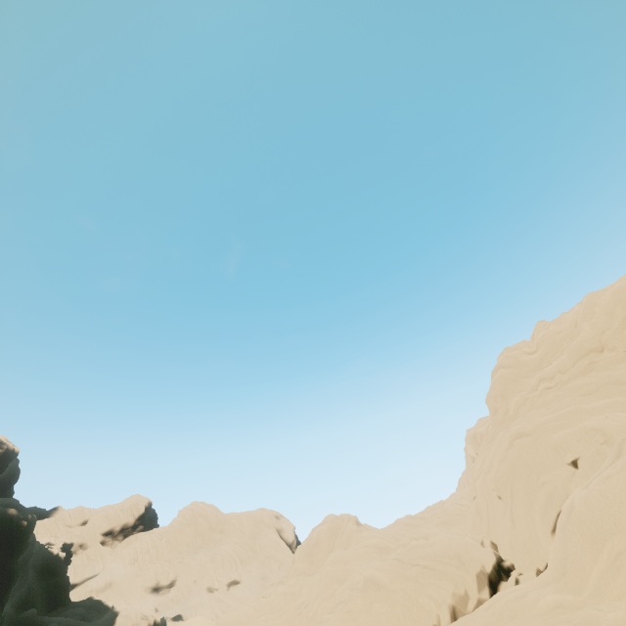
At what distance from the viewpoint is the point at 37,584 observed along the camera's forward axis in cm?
4566

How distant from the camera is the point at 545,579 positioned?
10.4 meters

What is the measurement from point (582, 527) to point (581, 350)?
16556mm

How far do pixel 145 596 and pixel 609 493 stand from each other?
307 feet

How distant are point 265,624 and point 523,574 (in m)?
20.4

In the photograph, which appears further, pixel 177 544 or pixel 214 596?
pixel 177 544

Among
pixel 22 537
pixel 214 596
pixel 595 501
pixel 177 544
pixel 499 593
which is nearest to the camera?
pixel 595 501

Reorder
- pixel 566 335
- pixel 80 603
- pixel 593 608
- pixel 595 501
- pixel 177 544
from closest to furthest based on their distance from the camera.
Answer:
pixel 593 608
pixel 595 501
pixel 566 335
pixel 80 603
pixel 177 544

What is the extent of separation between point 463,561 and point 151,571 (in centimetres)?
8641

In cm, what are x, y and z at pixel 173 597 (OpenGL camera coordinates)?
(-3031, -6179, -6806)

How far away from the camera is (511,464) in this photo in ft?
55.5

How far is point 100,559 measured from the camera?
250 feet

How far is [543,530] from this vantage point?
14.1 m

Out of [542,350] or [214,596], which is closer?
[542,350]

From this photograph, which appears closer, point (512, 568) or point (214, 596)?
point (512, 568)

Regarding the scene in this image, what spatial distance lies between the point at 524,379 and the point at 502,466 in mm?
10735

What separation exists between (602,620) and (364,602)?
9.61 meters

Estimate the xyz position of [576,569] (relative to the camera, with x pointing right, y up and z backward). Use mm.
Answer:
(8119, -7908, -9641)

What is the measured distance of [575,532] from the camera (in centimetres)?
1002

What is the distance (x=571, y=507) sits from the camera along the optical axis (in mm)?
10445

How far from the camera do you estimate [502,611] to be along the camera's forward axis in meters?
10.3

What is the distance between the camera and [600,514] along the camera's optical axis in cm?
957

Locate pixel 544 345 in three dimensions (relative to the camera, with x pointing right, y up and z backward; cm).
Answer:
(1938, -274, -2622)
